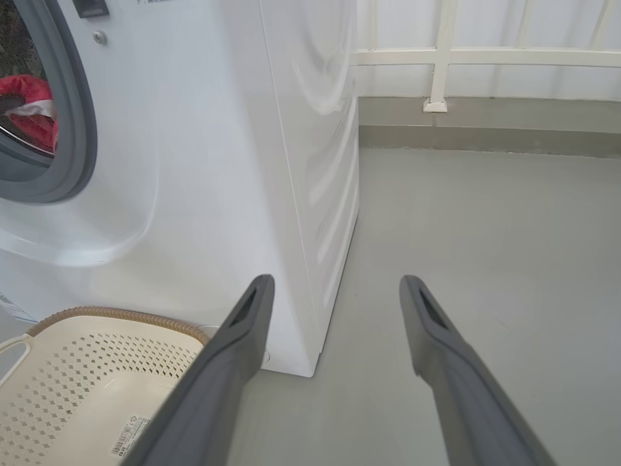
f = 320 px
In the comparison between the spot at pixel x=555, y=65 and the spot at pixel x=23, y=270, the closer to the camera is the spot at pixel x=23, y=270.
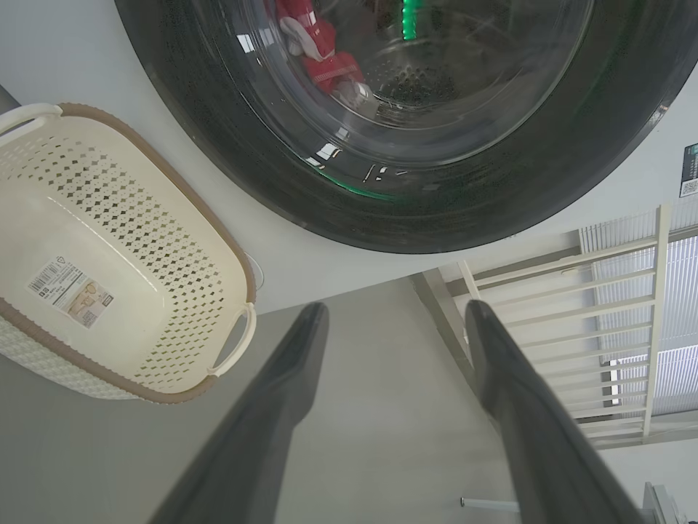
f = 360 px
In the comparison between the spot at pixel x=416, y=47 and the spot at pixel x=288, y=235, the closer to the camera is the spot at pixel x=416, y=47.
